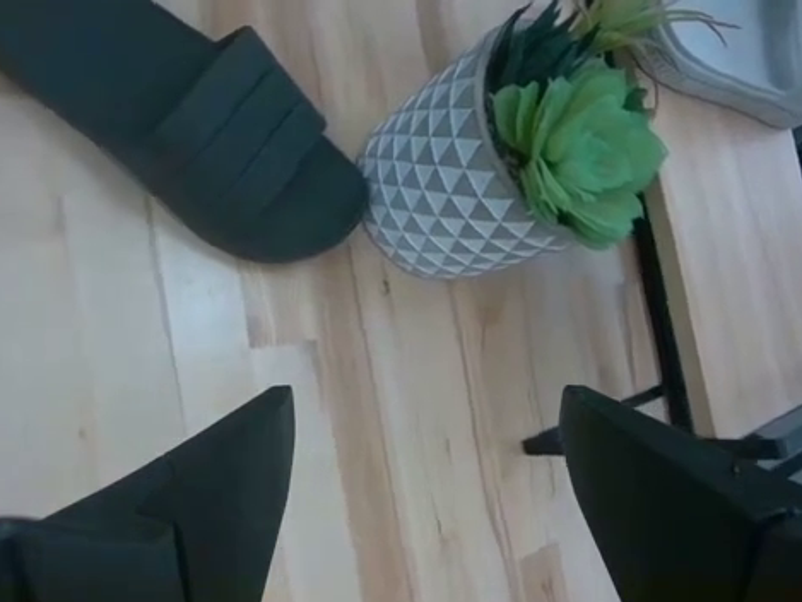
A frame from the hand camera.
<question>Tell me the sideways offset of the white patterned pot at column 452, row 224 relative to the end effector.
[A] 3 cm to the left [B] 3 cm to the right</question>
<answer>B</answer>
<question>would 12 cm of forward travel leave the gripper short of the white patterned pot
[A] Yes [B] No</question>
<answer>A</answer>
